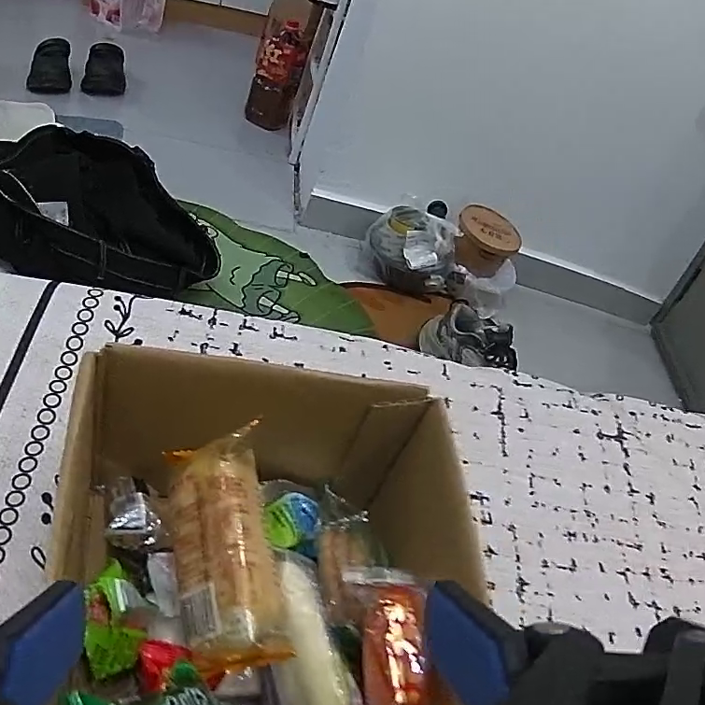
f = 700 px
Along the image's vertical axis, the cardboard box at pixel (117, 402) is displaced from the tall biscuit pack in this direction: up.
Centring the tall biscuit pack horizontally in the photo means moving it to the right.
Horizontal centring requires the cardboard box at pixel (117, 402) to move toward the right.
